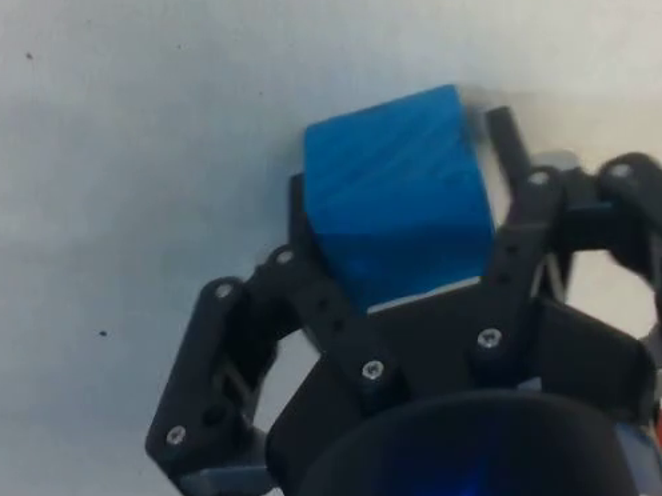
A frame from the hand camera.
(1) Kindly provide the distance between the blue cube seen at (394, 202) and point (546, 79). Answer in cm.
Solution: Around 6.9 cm.
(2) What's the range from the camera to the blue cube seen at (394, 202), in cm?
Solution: Around 21.6 cm.
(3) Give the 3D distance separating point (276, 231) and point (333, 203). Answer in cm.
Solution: Around 6.7 cm.
